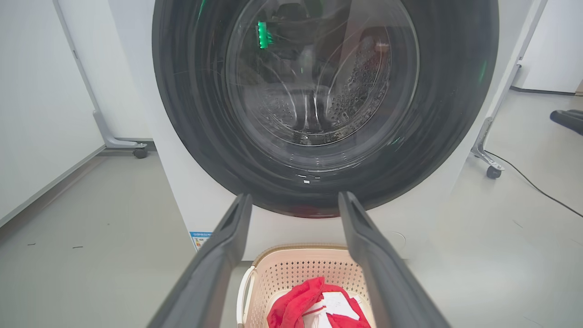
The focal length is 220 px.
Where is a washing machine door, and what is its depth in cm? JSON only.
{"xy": [191, 114], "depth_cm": 33.8}
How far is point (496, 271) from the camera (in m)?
0.582
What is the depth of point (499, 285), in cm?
54.9
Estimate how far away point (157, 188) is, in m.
0.856
